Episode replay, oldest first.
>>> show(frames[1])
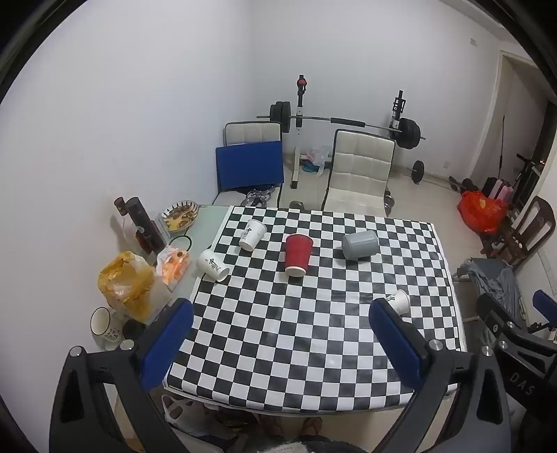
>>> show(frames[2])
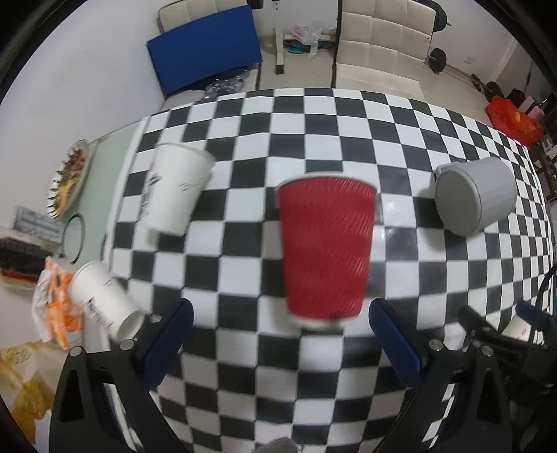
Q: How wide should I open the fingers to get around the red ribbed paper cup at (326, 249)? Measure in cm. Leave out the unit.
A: 7.2
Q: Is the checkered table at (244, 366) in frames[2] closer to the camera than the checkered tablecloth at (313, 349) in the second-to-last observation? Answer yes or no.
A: yes
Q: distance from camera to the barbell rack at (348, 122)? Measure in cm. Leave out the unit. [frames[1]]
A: 179.9
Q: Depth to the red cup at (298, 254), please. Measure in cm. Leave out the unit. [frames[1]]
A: 62.6
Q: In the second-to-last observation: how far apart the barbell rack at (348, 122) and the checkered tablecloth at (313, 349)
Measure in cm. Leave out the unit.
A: 199.5
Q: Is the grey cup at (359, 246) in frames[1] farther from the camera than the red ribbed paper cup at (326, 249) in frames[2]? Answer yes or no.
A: yes
